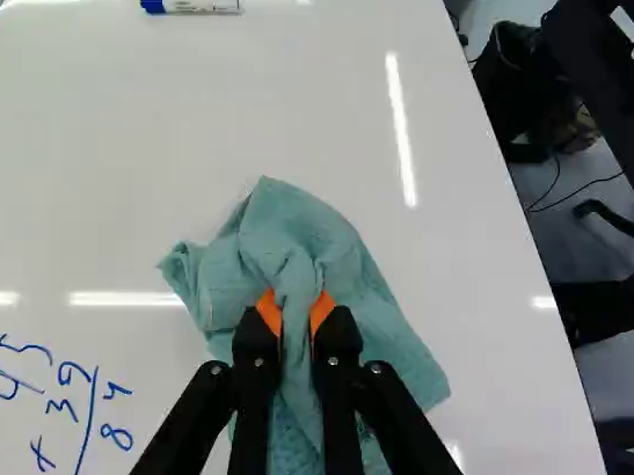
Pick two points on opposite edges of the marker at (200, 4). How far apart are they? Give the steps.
Physical size ≈ 12.0 cm
Endpoints: (140, 4), (239, 4)
Size in the image = 239 − 140 = 99 px
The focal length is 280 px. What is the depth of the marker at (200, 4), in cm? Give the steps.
Depth = focal length × physical size ÷ size in the image = 280 × 12.0 ÷ 99 = 33.9 cm
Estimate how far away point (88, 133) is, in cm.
27.6
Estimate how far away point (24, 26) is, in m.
0.33
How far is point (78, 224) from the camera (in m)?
0.24
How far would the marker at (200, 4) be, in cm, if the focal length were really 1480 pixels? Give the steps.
Depth = focal length × physical size ÷ size in the image = 1480 × 12.0 ÷ 99 = 179.4 cm
